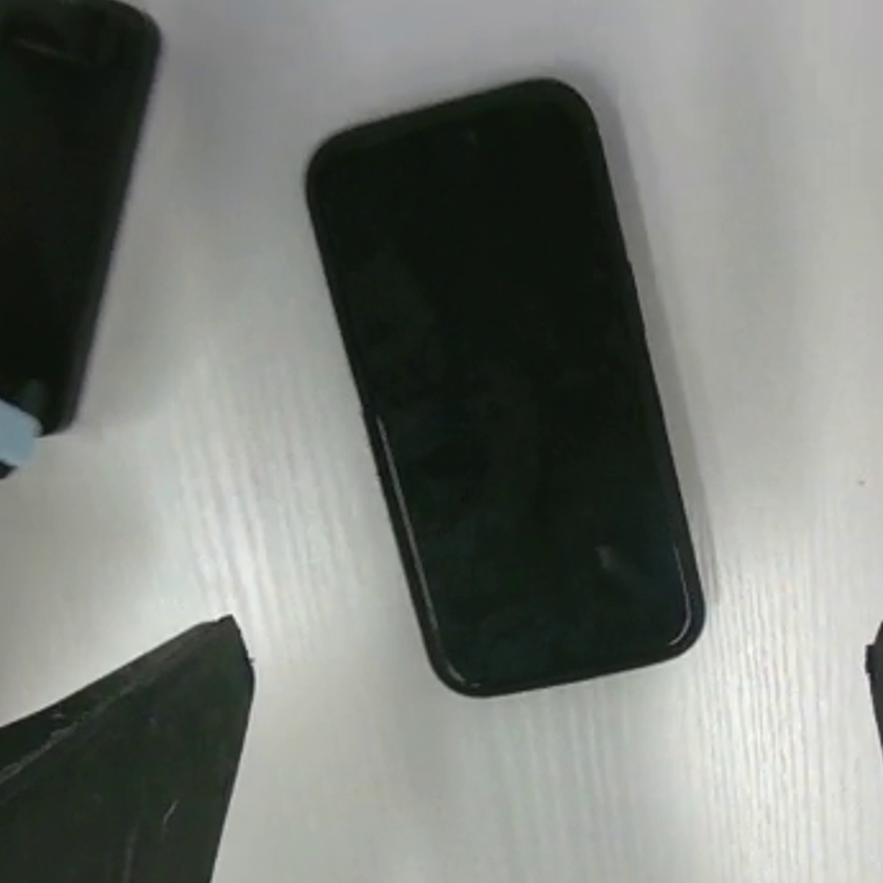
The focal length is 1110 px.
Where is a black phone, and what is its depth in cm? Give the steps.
Position in the image: (464, 211)
Edges: (438, 107), (581, 678)
Span in the image = sqrt((581 - 438)^2 + (678 - 107)^2) = 589 px
Real span: about 15.0 cm
Depth = focal length * real span / span in the image = 1110 * 15.0 / 589 = 28.3 cm
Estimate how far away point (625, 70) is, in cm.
27.5
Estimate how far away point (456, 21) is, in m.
0.275
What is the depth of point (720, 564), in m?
0.298
